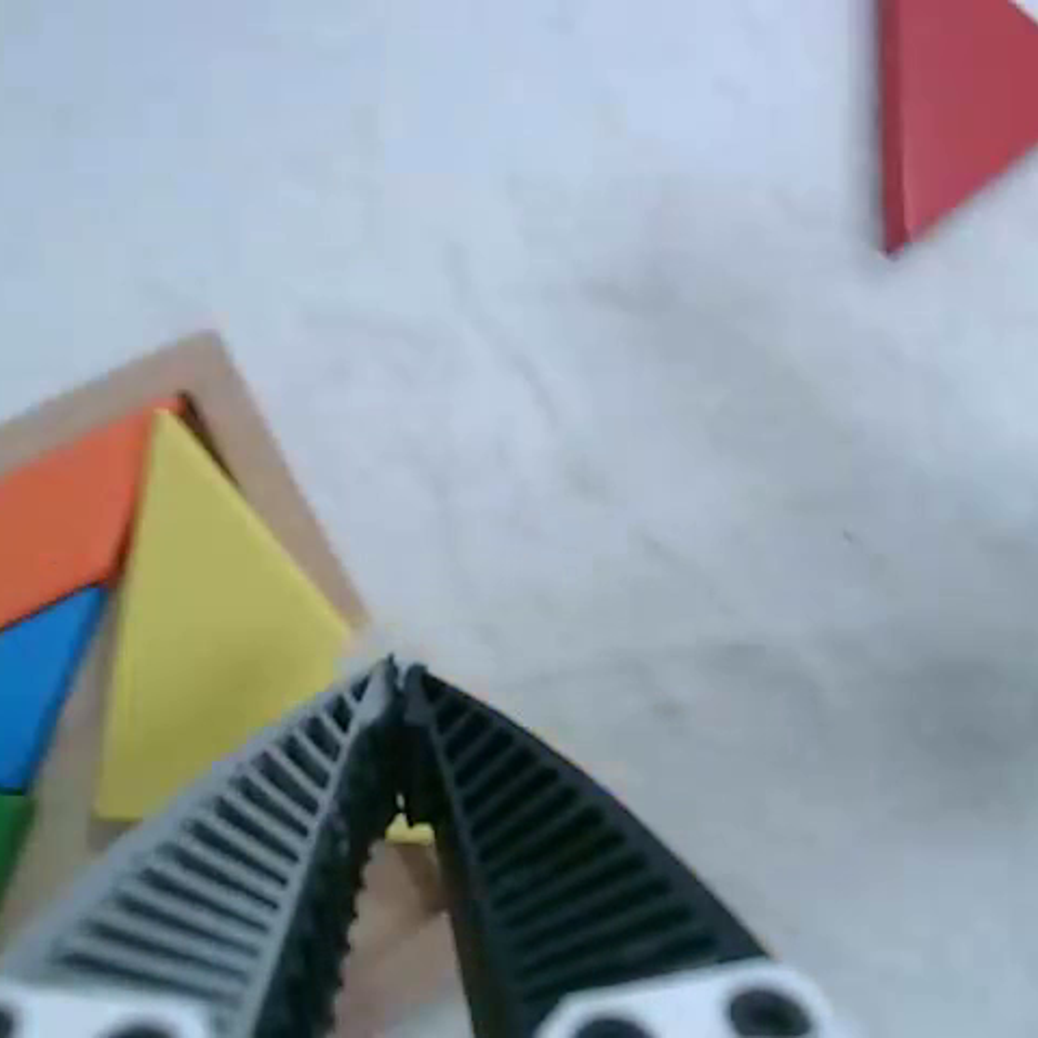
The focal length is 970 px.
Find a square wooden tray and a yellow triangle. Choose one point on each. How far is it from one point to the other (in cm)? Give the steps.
Square wooden tray: at (271, 463), depth ≈ 20.0 cm
Yellow triangle: at (204, 619), depth ≈ 18.8 cm
Gap in the image plane ≈ 3.3 cm
Depth gap = 20.0 − 18.8 = 1.2 cm
Distance = √(gap in the image plane² + depth gap²) = √(3.3² + 1.2²) = 3.5 cm
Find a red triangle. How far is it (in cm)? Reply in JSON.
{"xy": [965, 96], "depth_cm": 23.1}
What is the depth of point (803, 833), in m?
0.179
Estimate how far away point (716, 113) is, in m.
0.230
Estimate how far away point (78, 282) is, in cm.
21.2
